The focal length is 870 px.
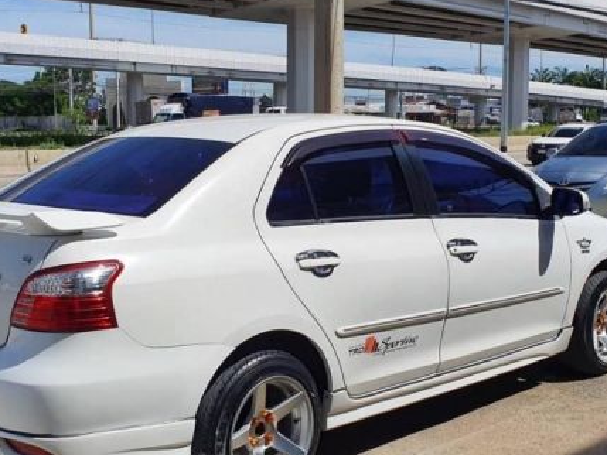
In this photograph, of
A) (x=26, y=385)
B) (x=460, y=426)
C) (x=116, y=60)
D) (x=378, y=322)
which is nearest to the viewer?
(x=26, y=385)

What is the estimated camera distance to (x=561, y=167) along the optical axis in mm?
12255

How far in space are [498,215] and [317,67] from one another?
11530 mm

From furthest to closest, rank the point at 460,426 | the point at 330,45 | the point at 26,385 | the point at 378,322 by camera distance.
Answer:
the point at 330,45 → the point at 460,426 → the point at 378,322 → the point at 26,385

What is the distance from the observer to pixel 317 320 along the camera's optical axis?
3709mm

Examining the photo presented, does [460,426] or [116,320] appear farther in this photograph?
[460,426]

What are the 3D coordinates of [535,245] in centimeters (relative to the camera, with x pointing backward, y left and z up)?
(-493, -129, -10)

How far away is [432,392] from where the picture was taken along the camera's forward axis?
4358mm

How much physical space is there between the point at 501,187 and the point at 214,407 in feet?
7.72

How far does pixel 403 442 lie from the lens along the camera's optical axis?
4.49 m

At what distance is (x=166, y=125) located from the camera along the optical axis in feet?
15.0

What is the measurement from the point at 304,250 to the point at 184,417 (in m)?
0.88

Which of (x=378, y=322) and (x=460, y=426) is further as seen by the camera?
(x=460, y=426)

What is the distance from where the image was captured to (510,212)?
193 inches

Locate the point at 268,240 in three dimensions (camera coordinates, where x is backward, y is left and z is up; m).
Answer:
(-3.63, 0.15, -0.06)

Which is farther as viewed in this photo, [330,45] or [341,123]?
[330,45]

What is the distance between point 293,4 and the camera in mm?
41762

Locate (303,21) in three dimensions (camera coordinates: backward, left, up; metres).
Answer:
(-42.68, 0.00, 10.16)

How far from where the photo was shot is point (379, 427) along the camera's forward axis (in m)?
4.72

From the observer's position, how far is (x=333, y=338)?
379 centimetres

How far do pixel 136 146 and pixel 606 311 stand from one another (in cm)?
320

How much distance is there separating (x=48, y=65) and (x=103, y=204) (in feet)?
222

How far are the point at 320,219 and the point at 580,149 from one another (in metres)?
10.00
